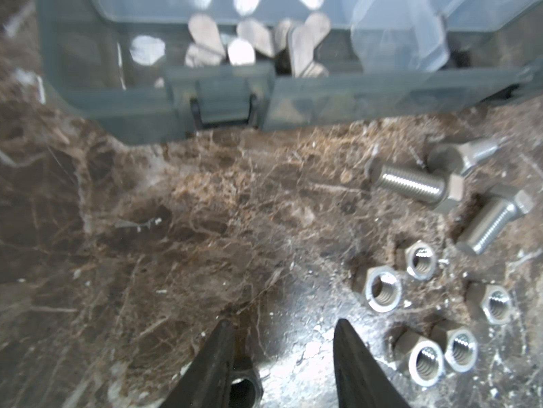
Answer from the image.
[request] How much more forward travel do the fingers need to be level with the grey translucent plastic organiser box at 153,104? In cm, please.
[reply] 2.3 centimetres ahead.
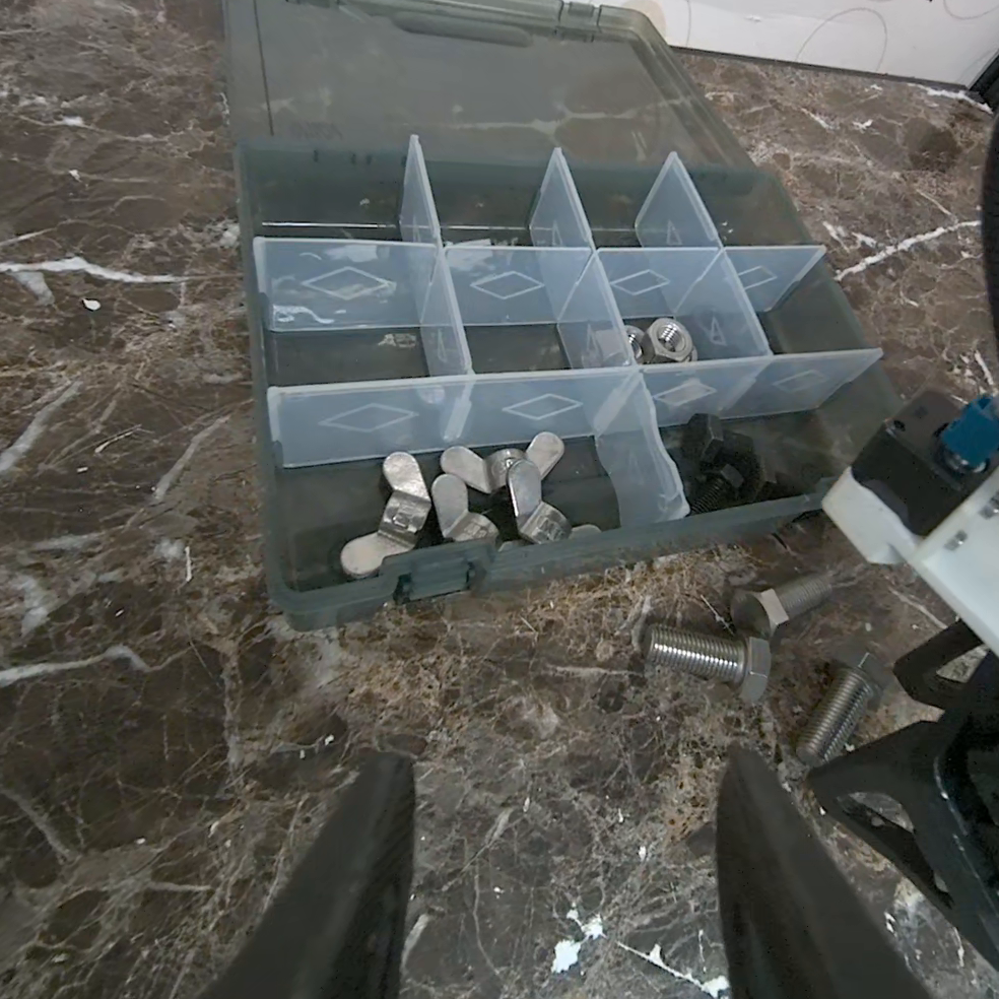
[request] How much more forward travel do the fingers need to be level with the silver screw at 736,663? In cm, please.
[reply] 14.4 centimetres ahead.
